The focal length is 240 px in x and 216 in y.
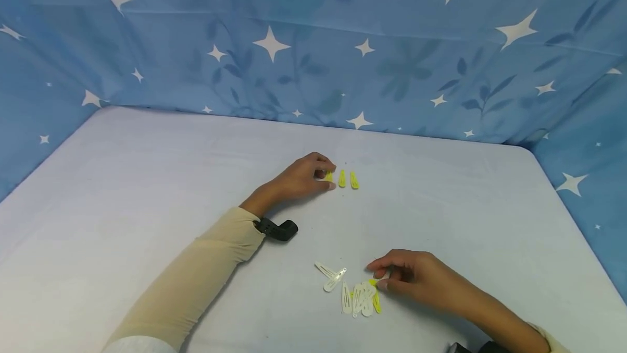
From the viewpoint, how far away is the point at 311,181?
41.7cm

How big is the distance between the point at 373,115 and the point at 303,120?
0.158 m

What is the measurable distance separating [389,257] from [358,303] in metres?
0.083

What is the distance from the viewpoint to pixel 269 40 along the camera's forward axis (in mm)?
418

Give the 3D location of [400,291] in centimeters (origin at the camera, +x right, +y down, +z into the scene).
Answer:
(11.5, 16.8, 32.2)

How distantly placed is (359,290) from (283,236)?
140 millimetres

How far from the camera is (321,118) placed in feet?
1.836

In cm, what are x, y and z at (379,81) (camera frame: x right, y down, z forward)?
(12.3, -19.7, 45.7)

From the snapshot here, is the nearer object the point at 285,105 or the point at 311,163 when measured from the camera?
the point at 311,163

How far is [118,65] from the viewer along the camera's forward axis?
0.478m

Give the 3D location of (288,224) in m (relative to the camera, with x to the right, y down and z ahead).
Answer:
(-0.040, 0.086, 0.391)

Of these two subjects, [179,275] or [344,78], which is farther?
[344,78]

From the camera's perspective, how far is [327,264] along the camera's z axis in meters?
0.375

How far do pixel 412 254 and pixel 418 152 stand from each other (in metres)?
0.289

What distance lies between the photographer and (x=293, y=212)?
1.398ft

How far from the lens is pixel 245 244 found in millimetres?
345

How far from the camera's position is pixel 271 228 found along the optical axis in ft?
1.222

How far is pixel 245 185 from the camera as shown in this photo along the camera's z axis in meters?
0.455

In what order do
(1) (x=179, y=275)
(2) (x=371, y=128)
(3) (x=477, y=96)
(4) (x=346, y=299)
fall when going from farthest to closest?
(2) (x=371, y=128), (3) (x=477, y=96), (4) (x=346, y=299), (1) (x=179, y=275)

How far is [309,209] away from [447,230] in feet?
0.811

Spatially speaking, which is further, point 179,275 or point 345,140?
point 345,140

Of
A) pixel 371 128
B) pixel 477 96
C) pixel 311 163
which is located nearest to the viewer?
pixel 311 163

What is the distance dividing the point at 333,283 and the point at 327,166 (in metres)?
0.222
